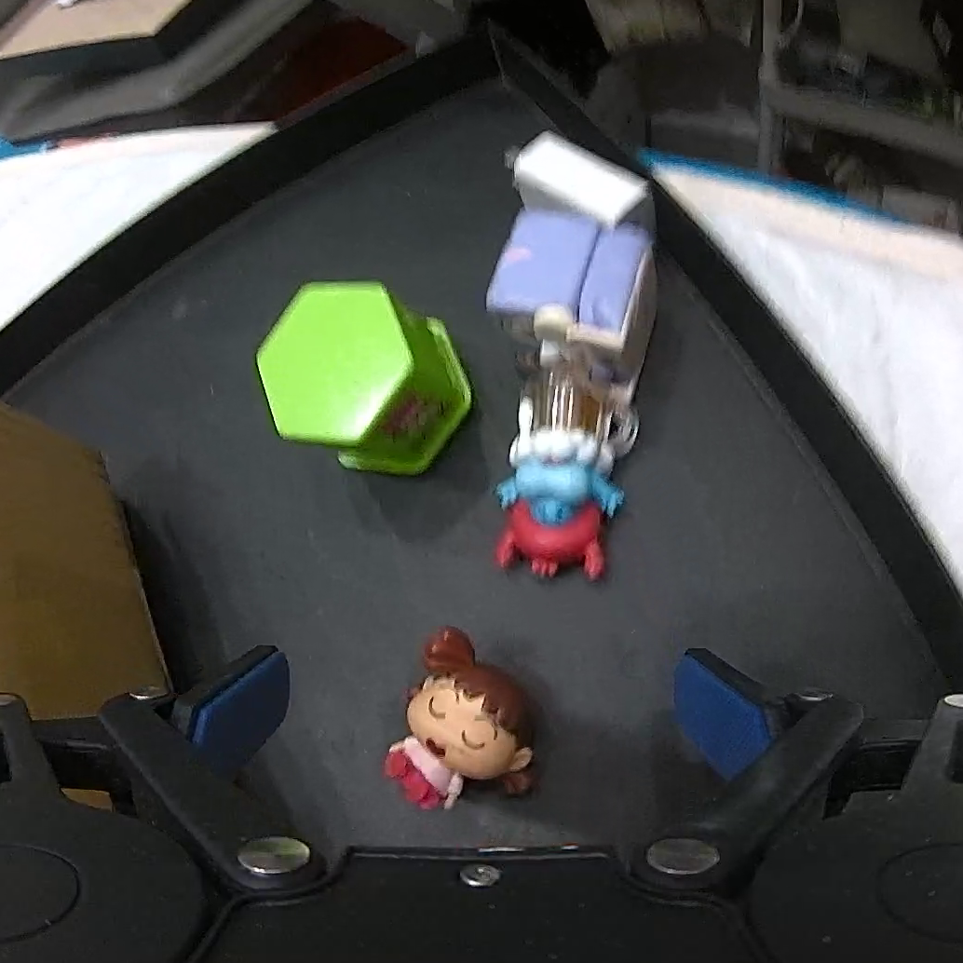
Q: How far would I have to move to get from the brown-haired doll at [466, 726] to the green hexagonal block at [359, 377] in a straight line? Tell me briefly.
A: Approximately 94 millimetres.
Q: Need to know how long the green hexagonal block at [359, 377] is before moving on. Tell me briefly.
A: Around 65 millimetres long.
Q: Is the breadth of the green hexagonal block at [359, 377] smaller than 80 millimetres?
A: Yes.
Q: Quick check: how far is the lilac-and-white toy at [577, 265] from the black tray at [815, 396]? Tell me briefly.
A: About 76 millimetres.
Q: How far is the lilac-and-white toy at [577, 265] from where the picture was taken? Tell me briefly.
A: Depth: 187 millimetres.
